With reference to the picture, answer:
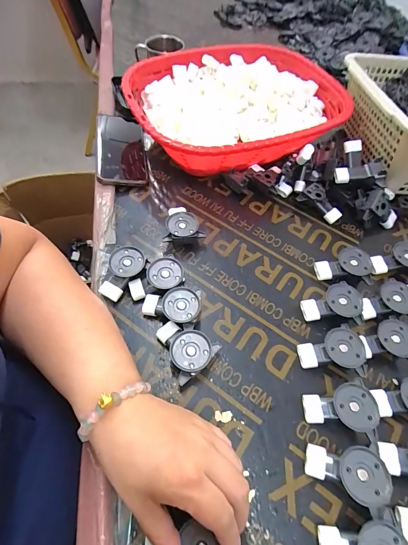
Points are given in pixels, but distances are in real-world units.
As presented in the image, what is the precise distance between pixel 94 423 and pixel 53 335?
3.61 inches

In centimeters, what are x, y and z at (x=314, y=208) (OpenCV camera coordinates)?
(16.9, -9.8, 45.3)

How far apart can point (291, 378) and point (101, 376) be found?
203 millimetres

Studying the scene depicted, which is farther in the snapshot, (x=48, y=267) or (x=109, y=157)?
(x=109, y=157)

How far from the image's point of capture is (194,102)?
0.525 metres

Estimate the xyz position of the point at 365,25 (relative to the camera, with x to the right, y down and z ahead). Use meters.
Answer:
(0.394, -0.601, 0.721)

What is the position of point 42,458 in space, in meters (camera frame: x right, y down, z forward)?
(-0.154, 0.177, 0.283)

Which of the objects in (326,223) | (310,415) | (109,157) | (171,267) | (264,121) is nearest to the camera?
(310,415)

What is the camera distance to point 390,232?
45.6 centimetres

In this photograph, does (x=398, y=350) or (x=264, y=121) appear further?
(x=264, y=121)

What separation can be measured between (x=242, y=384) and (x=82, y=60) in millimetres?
1544

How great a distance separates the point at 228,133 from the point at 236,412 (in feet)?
1.538

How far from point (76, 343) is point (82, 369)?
2.8 centimetres

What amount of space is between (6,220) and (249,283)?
296 mm

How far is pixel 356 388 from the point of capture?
0.992ft

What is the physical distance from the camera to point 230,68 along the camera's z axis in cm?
54.9

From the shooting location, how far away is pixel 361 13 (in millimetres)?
755

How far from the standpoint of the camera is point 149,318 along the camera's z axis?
35.5 cm

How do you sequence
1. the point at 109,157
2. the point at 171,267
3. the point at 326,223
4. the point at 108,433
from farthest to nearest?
the point at 109,157, the point at 326,223, the point at 171,267, the point at 108,433

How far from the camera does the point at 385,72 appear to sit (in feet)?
1.769

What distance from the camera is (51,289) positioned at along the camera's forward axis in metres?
0.304

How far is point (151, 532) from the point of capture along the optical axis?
219 millimetres

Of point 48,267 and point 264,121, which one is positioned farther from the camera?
point 264,121
